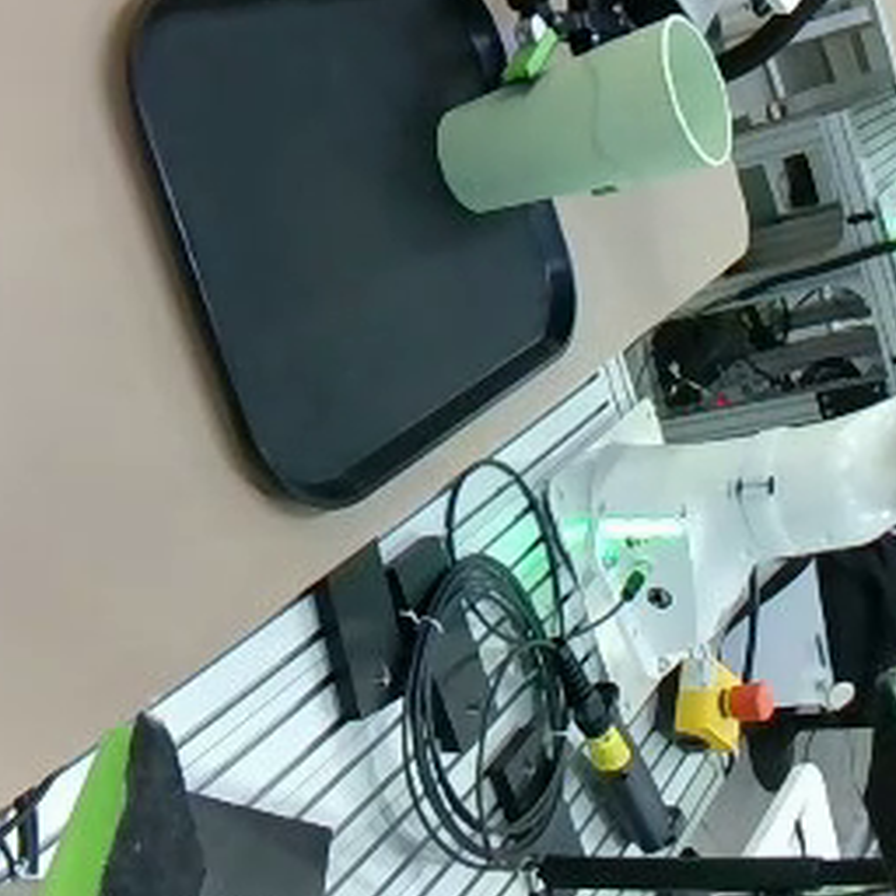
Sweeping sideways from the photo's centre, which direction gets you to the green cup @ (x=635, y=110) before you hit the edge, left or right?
right

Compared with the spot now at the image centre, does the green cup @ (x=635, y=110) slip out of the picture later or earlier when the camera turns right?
later

